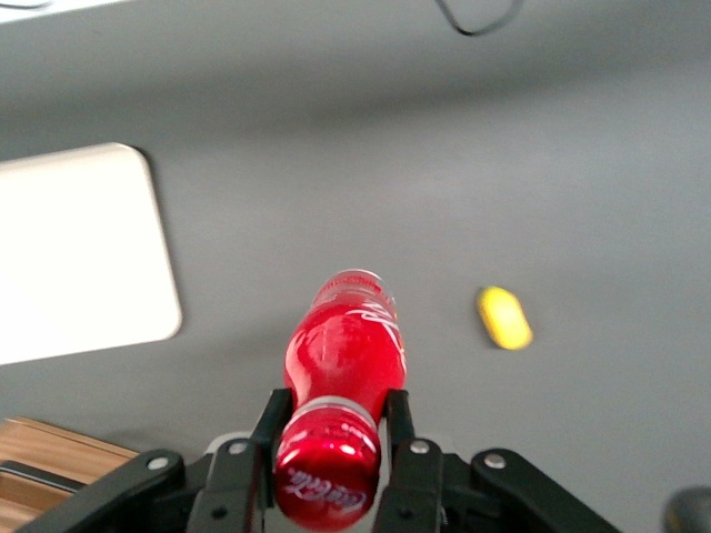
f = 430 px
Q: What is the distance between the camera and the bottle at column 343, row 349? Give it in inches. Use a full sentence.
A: The distance between the lens and the bottle at column 343, row 349 is 6 inches.
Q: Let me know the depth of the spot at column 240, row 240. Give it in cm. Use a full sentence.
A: The range from the camera to the spot at column 240, row 240 is 56 centimeters.
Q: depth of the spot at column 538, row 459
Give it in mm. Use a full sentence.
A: The camera sees the spot at column 538, row 459 at a depth of 588 millimeters.
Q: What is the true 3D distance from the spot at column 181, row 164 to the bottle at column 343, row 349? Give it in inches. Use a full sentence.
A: A straight line from the spot at column 181, row 164 to the bottle at column 343, row 349 would be 19 inches long.
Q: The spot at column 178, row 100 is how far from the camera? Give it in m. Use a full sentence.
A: The spot at column 178, row 100 sits 0.55 meters from the camera.
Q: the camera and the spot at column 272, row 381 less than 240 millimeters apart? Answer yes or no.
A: No.
